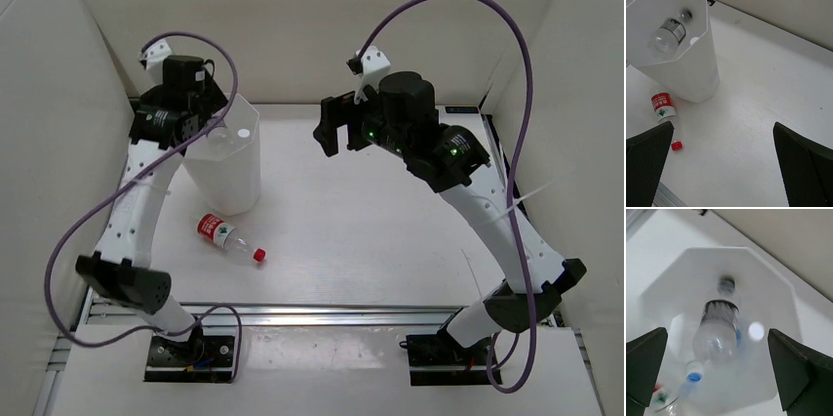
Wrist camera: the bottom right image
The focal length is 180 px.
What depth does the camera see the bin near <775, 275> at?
Approx. 268mm.
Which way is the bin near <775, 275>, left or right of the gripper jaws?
Right.
